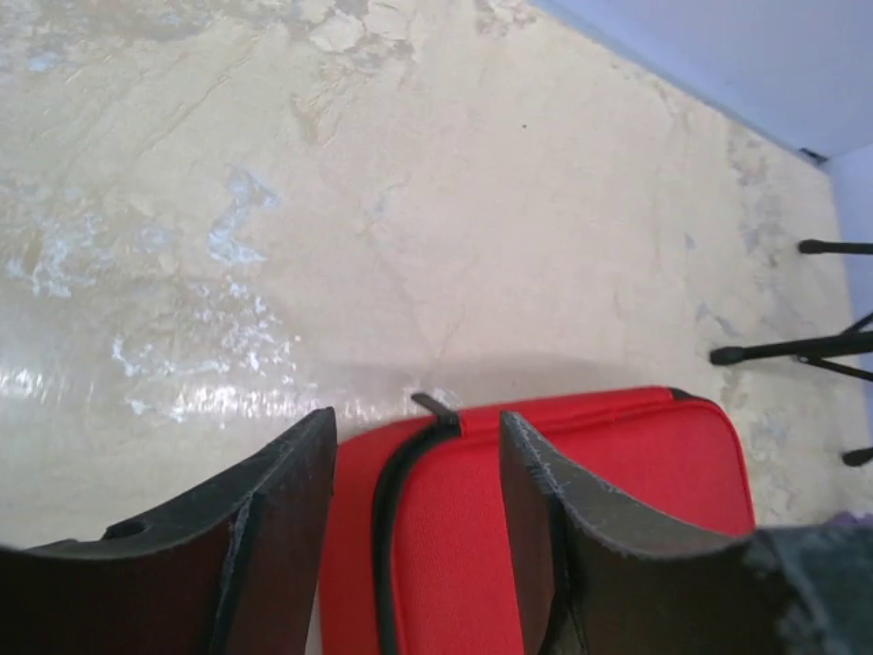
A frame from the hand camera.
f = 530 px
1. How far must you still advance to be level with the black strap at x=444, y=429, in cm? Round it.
5
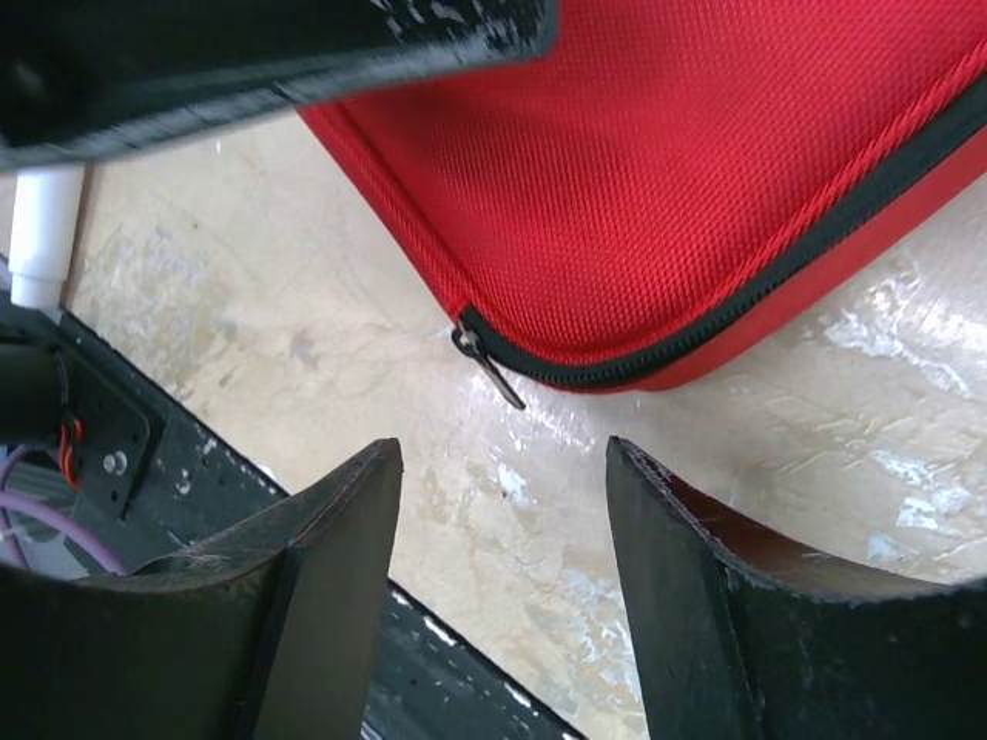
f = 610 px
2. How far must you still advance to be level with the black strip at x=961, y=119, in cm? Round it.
3
